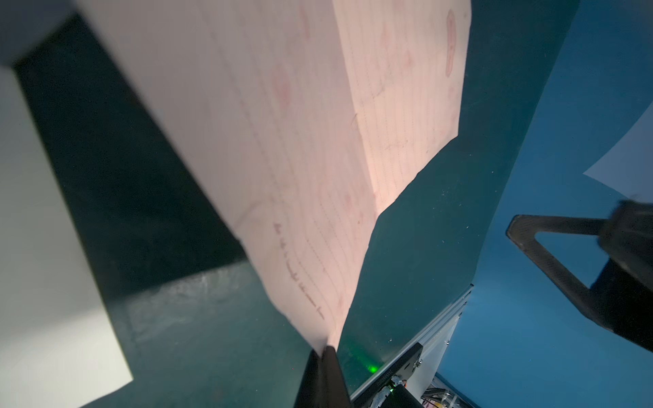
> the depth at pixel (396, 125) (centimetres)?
14.4
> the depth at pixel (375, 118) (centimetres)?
13.0
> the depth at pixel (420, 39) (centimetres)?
12.9
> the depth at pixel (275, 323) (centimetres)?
14.3
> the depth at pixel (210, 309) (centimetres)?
11.1
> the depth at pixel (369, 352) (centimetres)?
26.0
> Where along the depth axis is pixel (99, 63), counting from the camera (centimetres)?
6.1
